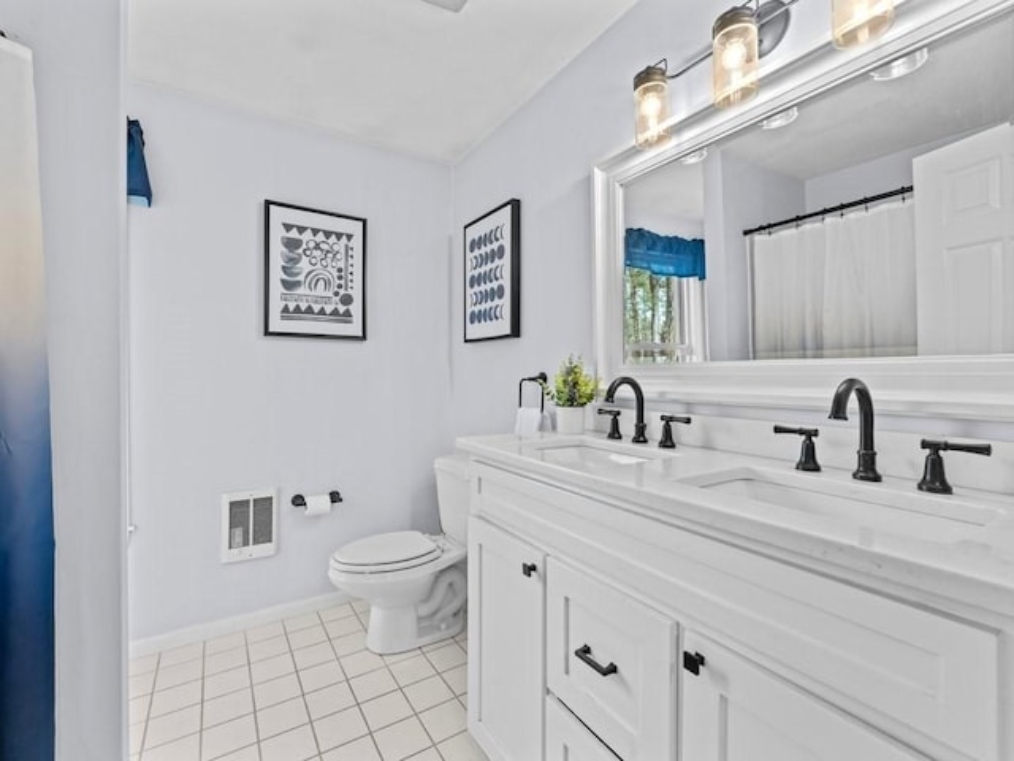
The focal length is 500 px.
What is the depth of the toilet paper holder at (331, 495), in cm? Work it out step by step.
Edges: (290, 502), (342, 497)
Real span: about 24.2 cm
Span in the image = sqrt((342 - 290)^2 + (502 - 497)^2) = 52 px
Depth = focal length * real span / span in the image = 500 * 24.2 / 52 = 232.7 cm
